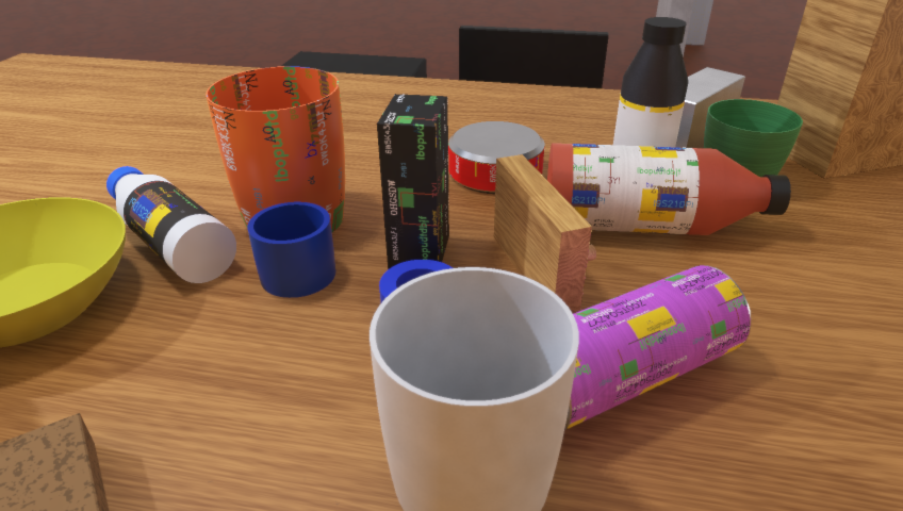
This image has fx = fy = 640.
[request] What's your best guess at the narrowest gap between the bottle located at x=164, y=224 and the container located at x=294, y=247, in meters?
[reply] 0.017
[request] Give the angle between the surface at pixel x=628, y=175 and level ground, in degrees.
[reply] 44
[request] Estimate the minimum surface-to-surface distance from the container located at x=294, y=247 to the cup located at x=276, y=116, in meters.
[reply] 0.007
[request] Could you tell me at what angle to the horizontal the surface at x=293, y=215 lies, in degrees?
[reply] 90
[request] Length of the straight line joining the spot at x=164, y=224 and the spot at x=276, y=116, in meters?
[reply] 0.107
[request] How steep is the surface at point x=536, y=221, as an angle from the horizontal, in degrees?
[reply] 90
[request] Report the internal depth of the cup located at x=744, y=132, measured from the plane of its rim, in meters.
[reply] 0.057
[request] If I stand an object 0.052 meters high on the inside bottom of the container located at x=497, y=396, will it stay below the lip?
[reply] yes
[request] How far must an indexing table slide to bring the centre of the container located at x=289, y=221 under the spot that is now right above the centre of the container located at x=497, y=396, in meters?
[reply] 0.206
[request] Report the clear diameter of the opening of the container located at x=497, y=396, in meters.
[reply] 0.081
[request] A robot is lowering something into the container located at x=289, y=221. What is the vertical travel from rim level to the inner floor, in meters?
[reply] 0.042
